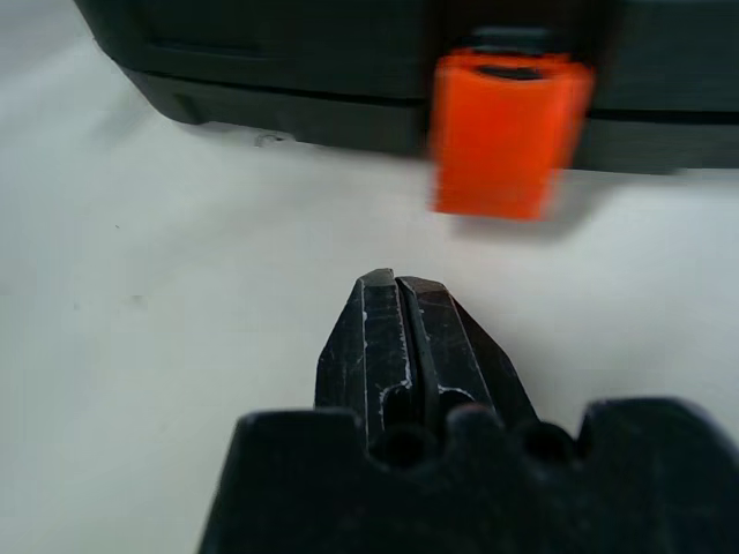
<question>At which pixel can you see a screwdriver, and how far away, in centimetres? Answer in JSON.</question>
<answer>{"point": null, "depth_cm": null}</answer>
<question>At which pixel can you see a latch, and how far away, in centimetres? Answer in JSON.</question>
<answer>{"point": [502, 132], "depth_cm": 9}</answer>
